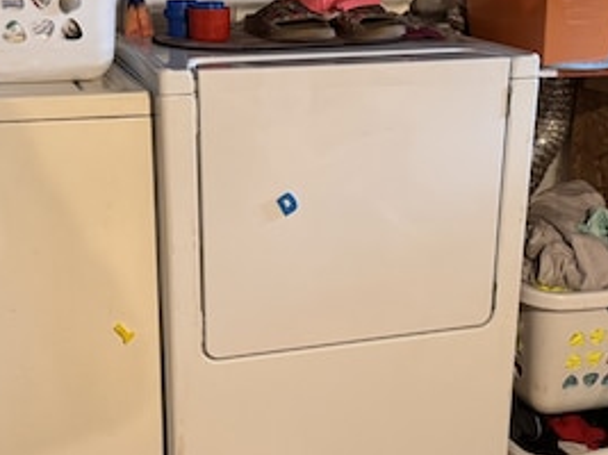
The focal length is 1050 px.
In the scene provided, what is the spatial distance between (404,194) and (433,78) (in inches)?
7.2

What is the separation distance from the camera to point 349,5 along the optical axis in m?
1.83

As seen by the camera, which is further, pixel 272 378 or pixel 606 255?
pixel 606 255

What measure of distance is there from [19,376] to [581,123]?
5.17 ft

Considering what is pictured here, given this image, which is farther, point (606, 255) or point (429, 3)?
point (429, 3)

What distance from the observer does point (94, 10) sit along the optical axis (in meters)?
1.55

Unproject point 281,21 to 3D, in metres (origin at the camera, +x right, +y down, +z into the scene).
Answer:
(-0.04, -0.34, 1.73)

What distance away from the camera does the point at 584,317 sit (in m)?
1.96

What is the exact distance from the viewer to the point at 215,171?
1.53 meters

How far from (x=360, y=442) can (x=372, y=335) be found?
19 cm

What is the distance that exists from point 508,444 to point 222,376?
2.17 ft

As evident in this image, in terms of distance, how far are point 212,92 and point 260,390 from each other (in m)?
0.48

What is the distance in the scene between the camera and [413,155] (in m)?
1.64

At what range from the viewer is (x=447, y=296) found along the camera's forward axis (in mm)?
1726

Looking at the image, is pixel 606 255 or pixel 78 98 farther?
pixel 606 255

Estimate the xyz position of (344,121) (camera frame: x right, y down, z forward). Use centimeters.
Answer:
(6, -16, 158)

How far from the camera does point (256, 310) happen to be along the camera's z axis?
1.61 metres

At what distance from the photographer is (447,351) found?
1.76 meters

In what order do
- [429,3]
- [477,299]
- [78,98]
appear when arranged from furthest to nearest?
[429,3] > [477,299] > [78,98]

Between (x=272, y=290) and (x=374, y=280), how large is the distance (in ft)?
0.56

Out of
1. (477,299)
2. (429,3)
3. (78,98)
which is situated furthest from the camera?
(429,3)

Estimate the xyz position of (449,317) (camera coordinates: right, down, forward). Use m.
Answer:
(0.24, 0.15, 1.74)

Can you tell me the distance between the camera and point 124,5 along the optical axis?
192 centimetres
